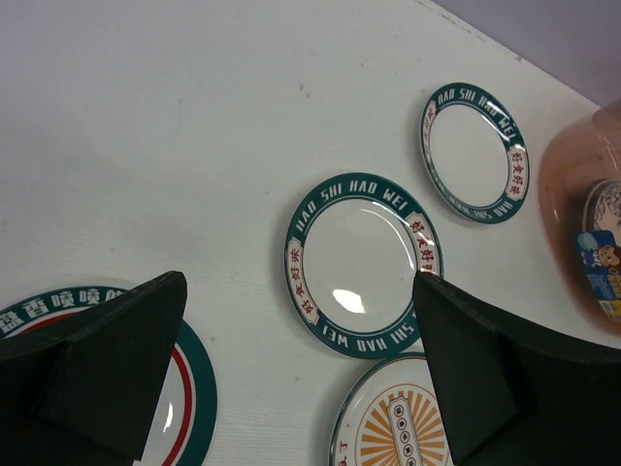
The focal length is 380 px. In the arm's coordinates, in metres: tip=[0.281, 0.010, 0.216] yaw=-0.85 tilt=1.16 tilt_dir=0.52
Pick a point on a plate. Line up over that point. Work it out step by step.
Plate: at (361, 237)
Where the gripper would land: (205, 307)
Error right in the image ≈ 0.164 m
Error up in the image ≈ 0.079 m
Image right, in the arm's axes = (cos(yaw), sin(yaw)) = (cos(-0.85), sin(-0.85)) = (0.660, -0.751)
Image up, in the arm's axes = (-sin(yaw), cos(yaw)) = (0.751, 0.660)
Move = error right × image right + error up × image up = 0.164 × (0.660, -0.751) + 0.079 × (0.751, 0.660) = (0.168, -0.071) m
Goal = tip + move = (0.281, 0.010) + (0.168, -0.071) = (0.449, -0.061) m
Length of the move = √(0.168² + (-0.071)²) = 0.182 m
Lined up already (within 0.02 m)? 0.182 ≥ 0.02, so no
